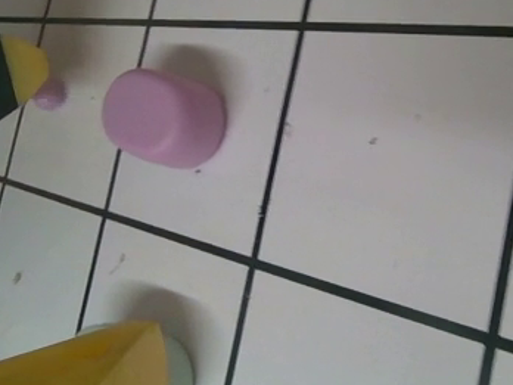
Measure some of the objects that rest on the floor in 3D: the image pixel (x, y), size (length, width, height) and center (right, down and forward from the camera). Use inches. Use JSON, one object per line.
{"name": "pink plastic cup", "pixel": [151, 115], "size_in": [1.8, 1.5, 1.2], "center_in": [-1.5, -1.3, 10.3]}

